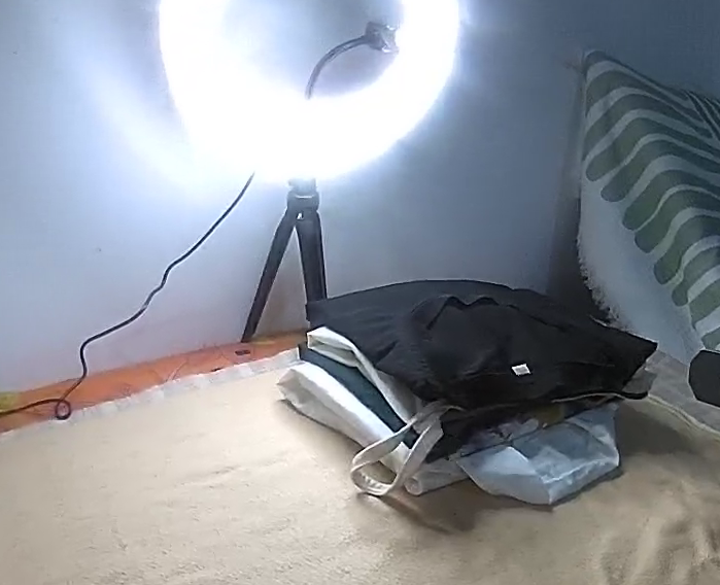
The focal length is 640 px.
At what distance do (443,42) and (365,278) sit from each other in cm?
32.6

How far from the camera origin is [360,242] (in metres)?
0.78

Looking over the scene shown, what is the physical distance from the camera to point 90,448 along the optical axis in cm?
47.0

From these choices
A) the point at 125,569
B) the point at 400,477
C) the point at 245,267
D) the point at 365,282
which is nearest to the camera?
the point at 125,569

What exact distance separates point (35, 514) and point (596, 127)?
2.838 feet

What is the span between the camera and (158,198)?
2.004ft

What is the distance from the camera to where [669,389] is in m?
0.66

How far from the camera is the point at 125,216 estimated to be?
596mm

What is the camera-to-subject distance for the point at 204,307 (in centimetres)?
67.2

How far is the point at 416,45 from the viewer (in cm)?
58.5

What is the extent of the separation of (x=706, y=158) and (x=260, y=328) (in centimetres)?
74.7

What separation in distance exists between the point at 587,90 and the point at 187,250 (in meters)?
0.63

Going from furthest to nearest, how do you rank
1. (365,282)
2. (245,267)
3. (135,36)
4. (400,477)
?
(365,282), (245,267), (135,36), (400,477)

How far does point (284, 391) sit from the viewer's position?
1.798ft

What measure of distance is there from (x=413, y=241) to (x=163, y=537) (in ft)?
1.79

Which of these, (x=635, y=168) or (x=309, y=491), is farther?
(x=635, y=168)

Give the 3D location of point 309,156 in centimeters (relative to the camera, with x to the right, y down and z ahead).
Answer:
(-4.7, -13.6, 61.5)

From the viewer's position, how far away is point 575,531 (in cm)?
39.6

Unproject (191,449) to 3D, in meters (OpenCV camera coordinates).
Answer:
(-0.132, 0.119, 0.472)

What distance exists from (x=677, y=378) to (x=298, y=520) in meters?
0.52

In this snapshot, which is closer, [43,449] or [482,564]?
[482,564]

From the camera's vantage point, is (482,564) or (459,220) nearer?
(482,564)

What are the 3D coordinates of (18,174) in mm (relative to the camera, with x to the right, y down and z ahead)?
(-307, -129, 527)
